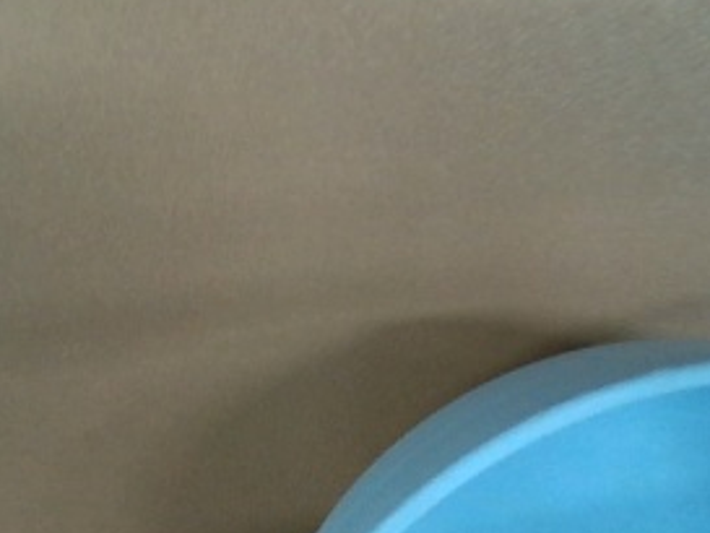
dist the spot at (87, 284) to the spot at (555, 55)?
(A) 7.0 inches
(B) 1.8 inches
(C) 13.5 inches
(D) 3.6 inches

D

What is the distance between the camera and the spot at (420, 497)?
(A) 8.6 inches
(B) 5.2 inches

B

Can you tell how far the spot at (240, 89) is from the camera?
(A) 1.3 inches
(B) 2.2 inches
(C) 3.9 inches
(D) 6.9 inches

D

what depth is the spot at (87, 284) at
(A) 4.1 inches
(B) 7.1 inches
(C) 2.4 inches

B

distance the spot at (409, 367) and the spot at (14, 503)
(A) 3.2 inches
(B) 1.3 inches
(C) 2.0 inches

A

What's the camera's distance to the spot at (308, 365)?
(A) 11.9 inches
(B) 7.4 inches

B

does the camera sit more than 3 inches from the spot at (555, 55)
(A) Yes
(B) No

A

How far from the camera would you say the spot at (409, 367) is?
(A) 3.4 inches
(B) 7.4 inches

B

